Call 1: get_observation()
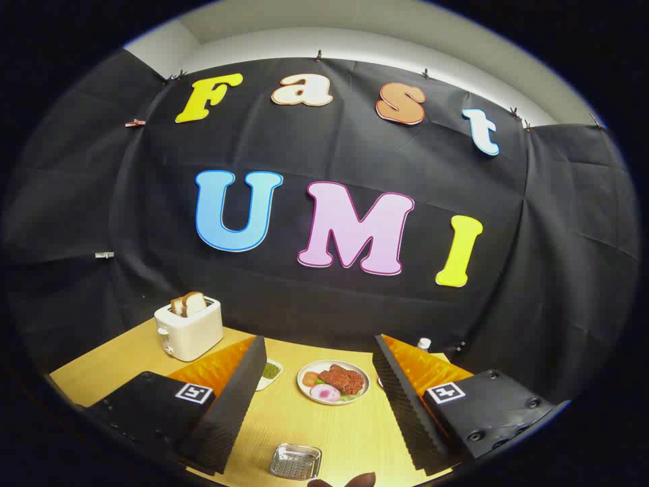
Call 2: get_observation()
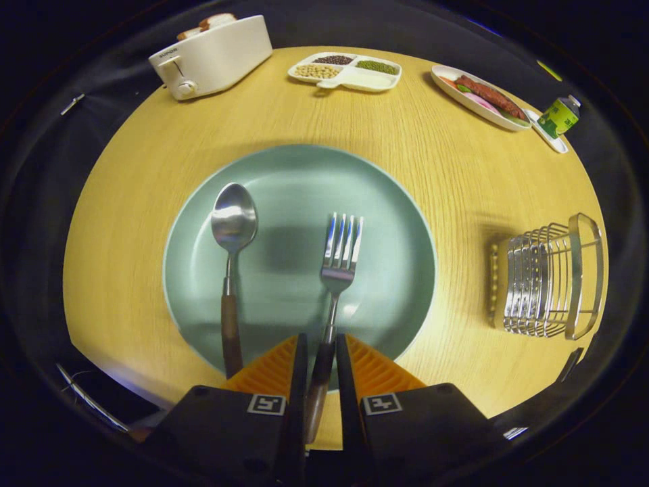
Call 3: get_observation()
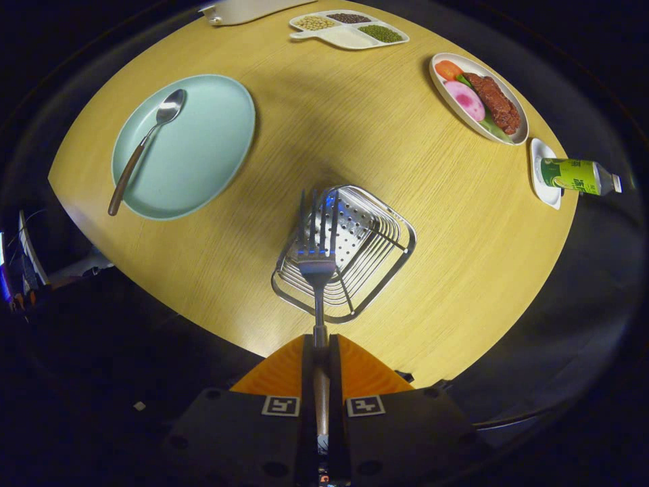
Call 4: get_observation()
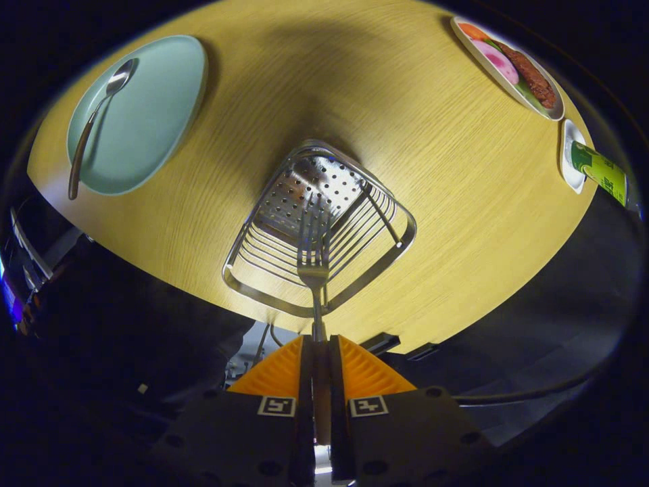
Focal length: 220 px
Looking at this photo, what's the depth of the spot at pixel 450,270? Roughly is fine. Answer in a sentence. The spot at pixel 450,270 sits about 25 centimeters away.
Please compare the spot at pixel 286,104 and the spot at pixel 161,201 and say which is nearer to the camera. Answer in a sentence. The spot at pixel 286,104 is in front.
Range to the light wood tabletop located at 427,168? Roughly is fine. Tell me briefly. 18 centimeters or so.
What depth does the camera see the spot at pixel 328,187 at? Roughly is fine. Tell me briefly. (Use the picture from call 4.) Close to 18 centimeters.
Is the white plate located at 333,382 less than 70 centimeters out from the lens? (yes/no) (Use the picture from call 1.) yes
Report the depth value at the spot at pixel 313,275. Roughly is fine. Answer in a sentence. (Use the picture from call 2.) The spot at pixel 313,275 sits about 16 centimeters away.
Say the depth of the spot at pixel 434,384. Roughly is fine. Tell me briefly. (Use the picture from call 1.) About 7 centimeters from the camera.
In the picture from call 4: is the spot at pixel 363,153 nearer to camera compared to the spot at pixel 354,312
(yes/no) yes
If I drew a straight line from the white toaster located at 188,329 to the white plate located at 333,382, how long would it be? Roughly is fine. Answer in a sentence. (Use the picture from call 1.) The distance is about 42 centimeters.
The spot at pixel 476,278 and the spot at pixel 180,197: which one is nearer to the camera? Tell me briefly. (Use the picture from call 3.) The spot at pixel 180,197.
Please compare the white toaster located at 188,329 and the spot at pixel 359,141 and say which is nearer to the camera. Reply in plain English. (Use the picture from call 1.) The white toaster located at 188,329, by the look of it.
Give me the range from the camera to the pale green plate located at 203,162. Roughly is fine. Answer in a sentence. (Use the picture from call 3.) The camera is 21 centimeters from the pale green plate located at 203,162.
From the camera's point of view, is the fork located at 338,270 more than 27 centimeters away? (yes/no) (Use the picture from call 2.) no
